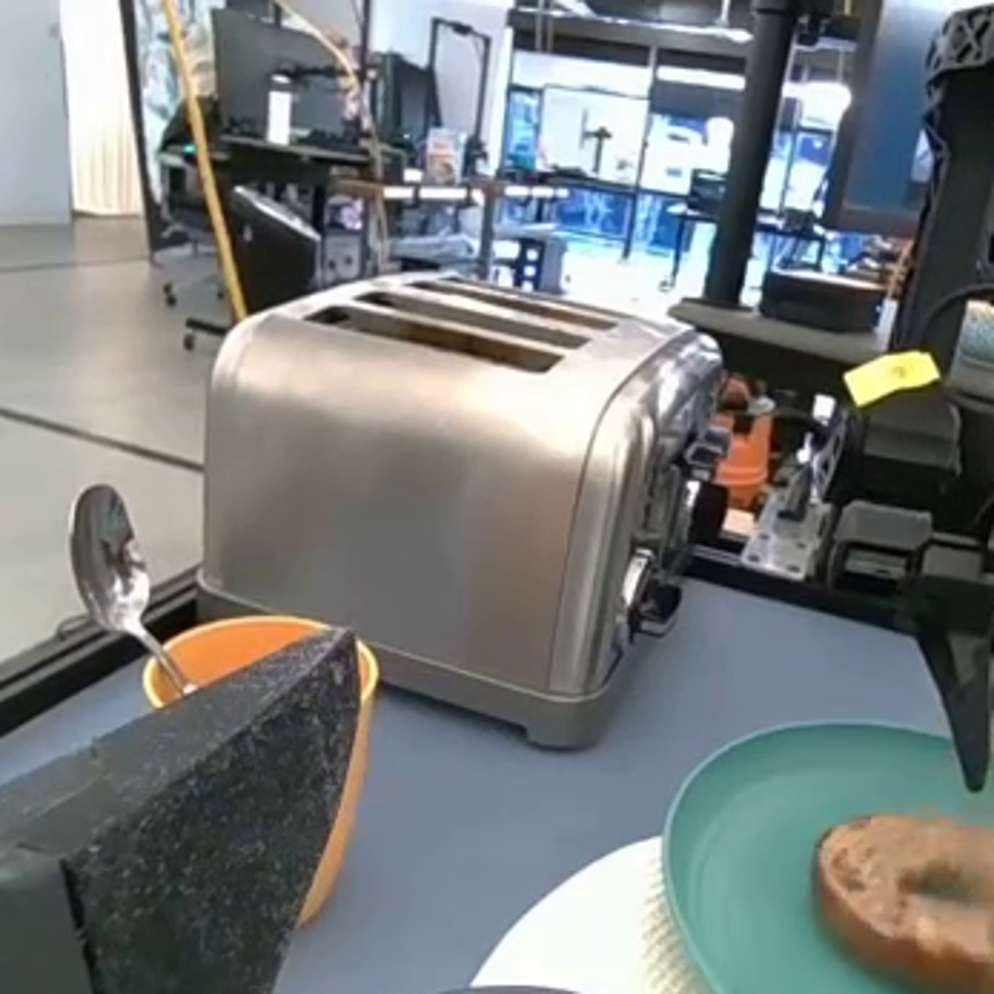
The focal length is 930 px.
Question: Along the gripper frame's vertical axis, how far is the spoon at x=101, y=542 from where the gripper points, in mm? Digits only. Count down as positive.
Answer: 56

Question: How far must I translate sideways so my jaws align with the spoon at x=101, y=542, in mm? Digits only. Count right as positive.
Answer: -179

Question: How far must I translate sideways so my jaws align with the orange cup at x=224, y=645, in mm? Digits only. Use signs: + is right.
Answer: -157

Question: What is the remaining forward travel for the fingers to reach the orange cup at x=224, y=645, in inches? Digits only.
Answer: 8.8

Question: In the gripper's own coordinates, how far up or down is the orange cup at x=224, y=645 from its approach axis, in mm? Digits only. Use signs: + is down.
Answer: 111

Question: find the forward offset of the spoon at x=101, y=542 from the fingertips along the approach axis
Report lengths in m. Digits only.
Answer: 0.192

